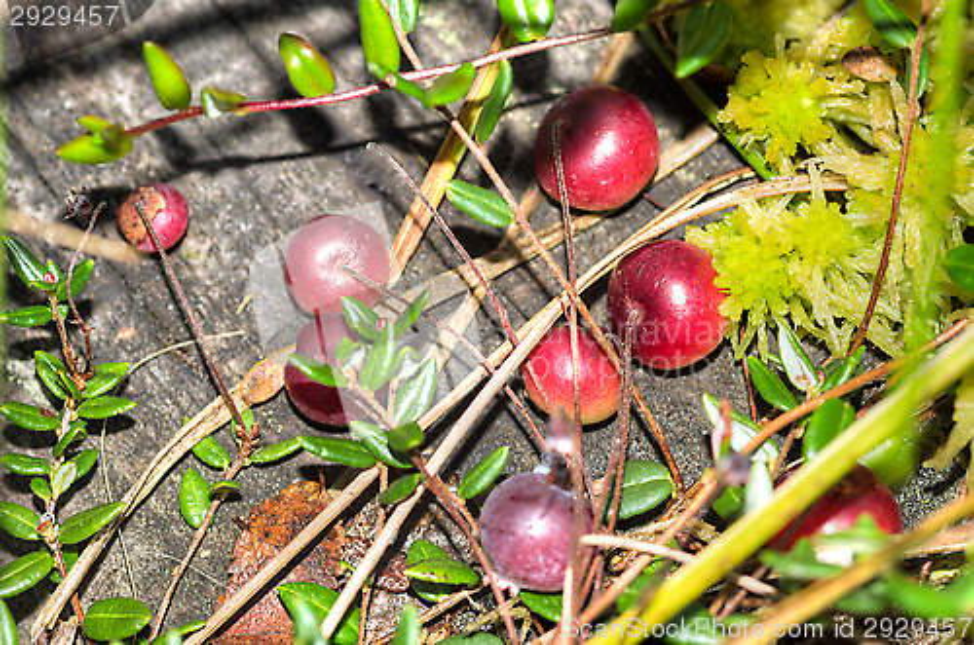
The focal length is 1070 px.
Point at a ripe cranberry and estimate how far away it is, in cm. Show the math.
Position in the image: (844, 509)
Endpoints: (772, 538), (891, 493)
Apparent span = √((891 − 772)² + (538 − 493)²) = 127 px
Real span ≈ 1.2 cm
Distance from the camera = focal length × real span / apparent span = 1070 × 1.2 / 127 = 10.1 cm
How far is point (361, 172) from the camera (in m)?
0.13
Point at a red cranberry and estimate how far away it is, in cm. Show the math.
Position in the image: (667, 303)
Endpoints: (649, 244), (686, 365)
Apparent span = √((686 − 649)² + (365 − 244)²) = 127 px
Real span ≈ 1.4 cm
Distance from the camera = focal length × real span / apparent span = 1070 × 1.4 / 127 = 11.8 cm
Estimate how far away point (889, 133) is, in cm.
11.6
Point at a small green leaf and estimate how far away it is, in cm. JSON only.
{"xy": [495, 102], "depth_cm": 10.8}
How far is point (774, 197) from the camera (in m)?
0.12
